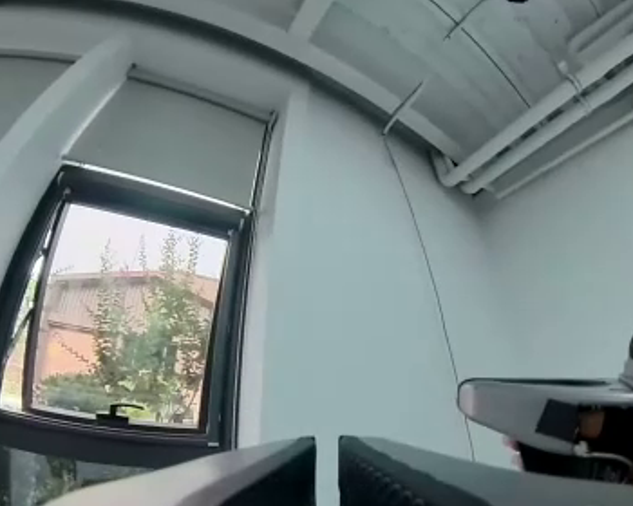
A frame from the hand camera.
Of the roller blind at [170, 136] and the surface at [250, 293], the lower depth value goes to the surface at [250, 293].
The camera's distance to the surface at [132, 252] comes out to 0.917 m.
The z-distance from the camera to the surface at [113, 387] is 0.740 m.
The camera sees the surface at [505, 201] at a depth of 1.710 m.
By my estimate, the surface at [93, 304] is 0.797 m from the camera.
